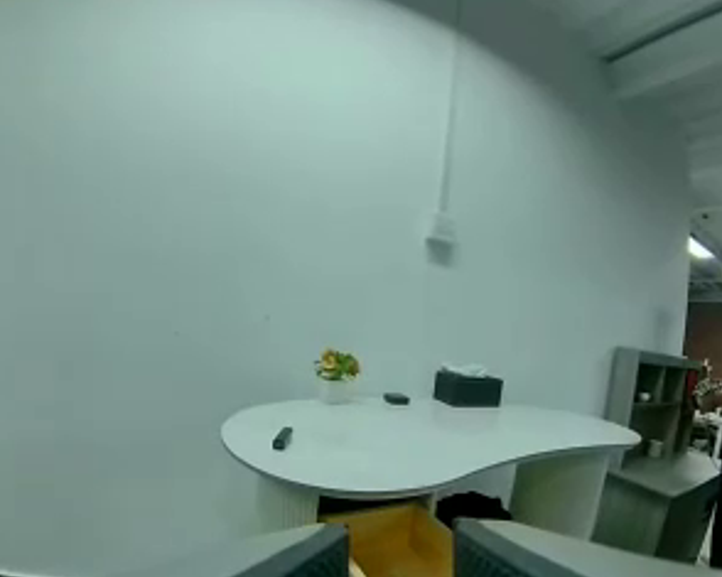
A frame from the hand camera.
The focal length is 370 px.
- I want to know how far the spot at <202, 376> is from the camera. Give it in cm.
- The z-distance from the camera to the spot at <202, 376> is 96.6 centimetres.
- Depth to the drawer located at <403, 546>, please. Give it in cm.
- Looking through the camera, the drawer located at <403, 546> is about 64.0 centimetres away.
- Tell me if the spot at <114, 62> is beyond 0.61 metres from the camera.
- Yes
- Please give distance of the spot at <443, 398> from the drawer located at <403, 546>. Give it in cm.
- The straight-line distance between the spot at <443, 398> and the drawer located at <403, 546> is 56.2 centimetres.
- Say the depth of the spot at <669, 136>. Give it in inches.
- In this image, the depth of the spot at <669, 136> is roughly 73.9 inches.
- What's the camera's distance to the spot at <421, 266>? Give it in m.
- The distance between the lens and the spot at <421, 266> is 1.208 metres.
